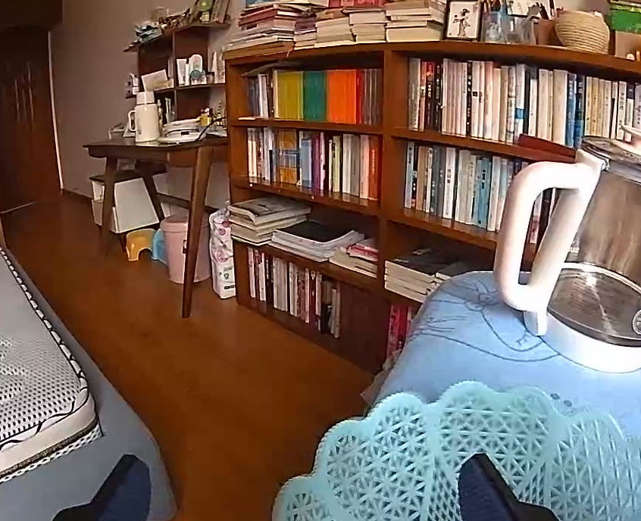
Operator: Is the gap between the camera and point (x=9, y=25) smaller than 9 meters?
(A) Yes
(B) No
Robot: A
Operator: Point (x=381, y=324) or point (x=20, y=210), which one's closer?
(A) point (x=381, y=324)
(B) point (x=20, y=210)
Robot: A
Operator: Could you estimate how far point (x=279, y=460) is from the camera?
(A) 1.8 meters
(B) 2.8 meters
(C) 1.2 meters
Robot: C
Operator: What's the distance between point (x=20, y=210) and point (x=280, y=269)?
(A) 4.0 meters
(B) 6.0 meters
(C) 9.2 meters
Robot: A
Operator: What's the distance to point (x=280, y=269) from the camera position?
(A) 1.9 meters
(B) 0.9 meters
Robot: A
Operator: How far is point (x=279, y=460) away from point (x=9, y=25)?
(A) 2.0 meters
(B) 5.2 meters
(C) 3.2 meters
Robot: B
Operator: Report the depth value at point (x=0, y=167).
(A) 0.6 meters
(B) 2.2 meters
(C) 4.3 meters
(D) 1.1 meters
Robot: C
